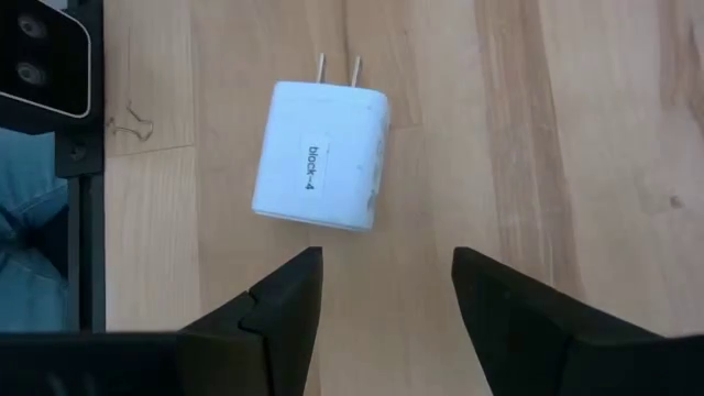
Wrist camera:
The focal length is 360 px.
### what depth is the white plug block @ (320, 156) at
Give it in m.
approximately 0.110 m

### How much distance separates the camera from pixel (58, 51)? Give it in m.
approximately 0.140 m

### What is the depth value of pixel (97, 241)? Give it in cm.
approximately 14.9 cm

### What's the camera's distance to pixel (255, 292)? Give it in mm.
approximately 74 mm

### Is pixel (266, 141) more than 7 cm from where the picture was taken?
yes

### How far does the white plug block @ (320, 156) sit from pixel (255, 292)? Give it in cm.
approximately 4.9 cm

